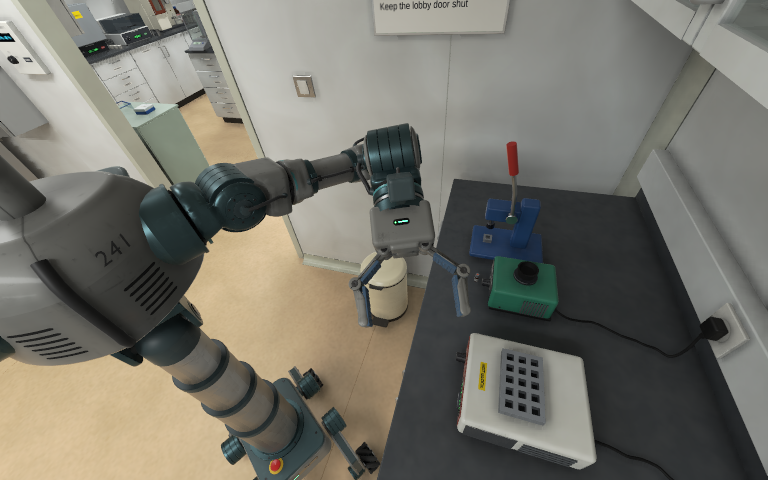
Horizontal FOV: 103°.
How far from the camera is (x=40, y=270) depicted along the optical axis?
355 millimetres

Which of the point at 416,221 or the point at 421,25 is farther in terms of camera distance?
the point at 421,25

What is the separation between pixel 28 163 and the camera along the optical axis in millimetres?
2465

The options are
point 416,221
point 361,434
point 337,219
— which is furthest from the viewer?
point 337,219

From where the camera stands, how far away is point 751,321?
23.21 inches

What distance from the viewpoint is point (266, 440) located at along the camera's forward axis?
3.139 feet

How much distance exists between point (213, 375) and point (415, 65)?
3.763ft

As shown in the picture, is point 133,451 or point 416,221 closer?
point 416,221

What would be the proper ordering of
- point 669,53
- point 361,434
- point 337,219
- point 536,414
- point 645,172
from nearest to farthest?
point 536,414 → point 669,53 → point 645,172 → point 361,434 → point 337,219

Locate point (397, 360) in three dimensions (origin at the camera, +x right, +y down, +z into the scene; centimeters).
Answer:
(7.3, 64.7, 166.1)

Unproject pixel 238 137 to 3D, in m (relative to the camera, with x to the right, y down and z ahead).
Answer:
(-1.756, -1.237, 3.730)

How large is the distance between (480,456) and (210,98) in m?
4.474

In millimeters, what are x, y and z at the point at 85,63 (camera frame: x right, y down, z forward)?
(-1633, -966, 1691)

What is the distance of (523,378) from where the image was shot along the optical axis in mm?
632

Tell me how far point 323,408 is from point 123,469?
920 mm

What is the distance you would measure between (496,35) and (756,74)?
826 mm

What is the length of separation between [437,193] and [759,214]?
39.78 inches

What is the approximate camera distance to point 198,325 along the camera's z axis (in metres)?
0.627

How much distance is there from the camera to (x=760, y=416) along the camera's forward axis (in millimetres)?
540

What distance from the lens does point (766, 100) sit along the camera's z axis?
0.306 meters

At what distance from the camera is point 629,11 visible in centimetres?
86.5

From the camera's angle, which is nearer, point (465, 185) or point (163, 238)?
point (163, 238)

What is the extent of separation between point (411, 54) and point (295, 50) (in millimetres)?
467
